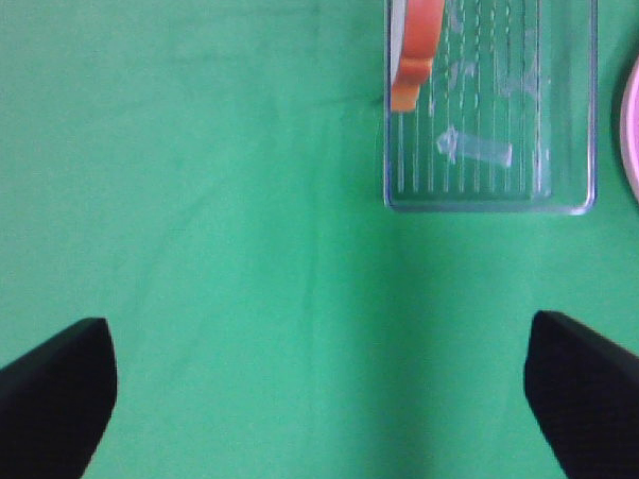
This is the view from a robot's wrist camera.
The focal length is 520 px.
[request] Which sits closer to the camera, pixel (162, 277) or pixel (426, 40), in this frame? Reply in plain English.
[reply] Closer: pixel (426, 40)
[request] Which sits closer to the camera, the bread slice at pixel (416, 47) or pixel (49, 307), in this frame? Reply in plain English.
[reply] Closer: the bread slice at pixel (416, 47)
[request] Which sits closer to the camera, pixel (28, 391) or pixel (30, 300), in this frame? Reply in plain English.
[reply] Closer: pixel (28, 391)
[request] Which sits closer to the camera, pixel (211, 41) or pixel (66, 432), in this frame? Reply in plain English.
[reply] Closer: pixel (66, 432)
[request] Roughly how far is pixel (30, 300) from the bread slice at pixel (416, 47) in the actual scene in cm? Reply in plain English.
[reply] My estimate is 32.2 cm.
